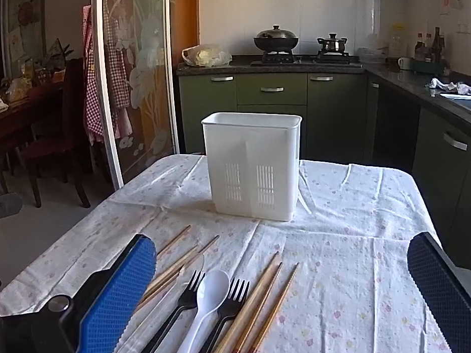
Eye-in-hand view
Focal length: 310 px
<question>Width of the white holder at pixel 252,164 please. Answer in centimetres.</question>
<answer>Around 14.1 cm</answer>
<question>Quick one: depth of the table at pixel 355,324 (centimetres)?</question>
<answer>Around 29.1 cm</answer>
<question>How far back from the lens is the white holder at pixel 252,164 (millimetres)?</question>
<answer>Around 454 mm</answer>
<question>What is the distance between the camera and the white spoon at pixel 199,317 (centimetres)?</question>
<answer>Around 29.6 cm</answer>
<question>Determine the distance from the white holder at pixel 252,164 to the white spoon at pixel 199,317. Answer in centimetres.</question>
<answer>Around 23.2 cm</answer>
